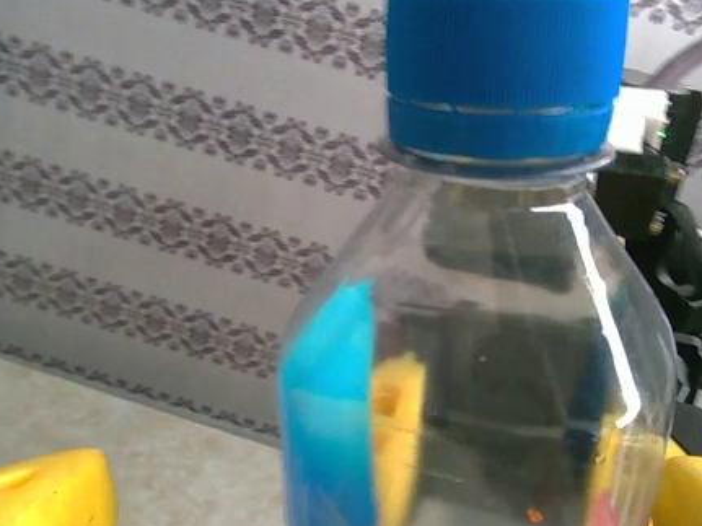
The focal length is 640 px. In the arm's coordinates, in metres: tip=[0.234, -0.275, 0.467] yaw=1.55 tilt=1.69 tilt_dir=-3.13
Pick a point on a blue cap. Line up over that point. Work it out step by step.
Blue cap: pixel (507, 64)
Spot straight below the gripper: (385, 485)
Error right in the image ≈ -0.004 m
Error up in the image ≈ -0.006 m, after correcting for the viewing angle (in raw pixels, the point is above the landing spot)
Image right, in the arm's axes = (cos(yaw), sin(yaw)) = (cos(1.55), sin(1.55)) = (0.021, 1.000)
Image up, in the arm's axes = (-sin(yaw), cos(yaw)) = (-1.000, 0.021)
Move = error right × image right + error up × image up = -0.004 × (0.021, 1.000) + (-0.006) × (-1.000, 0.021) = (0.006, -0.004) m
Target = tip + move = (0.234, -0.275) + (0.006, -0.004) = (0.240, -0.279) m
Length of the move = √(0.006² + (-0.004)²) = 0.007 m
Lined up before moving (within 0.02 m)? 0.007 < 0.02, so yes
